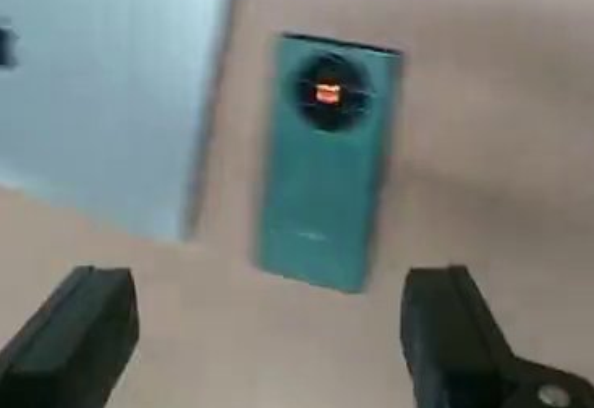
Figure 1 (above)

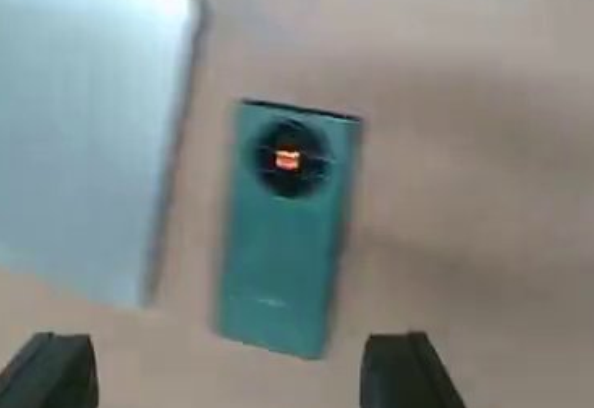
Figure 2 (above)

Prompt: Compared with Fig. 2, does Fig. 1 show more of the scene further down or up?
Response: down

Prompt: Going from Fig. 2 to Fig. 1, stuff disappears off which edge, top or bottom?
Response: top

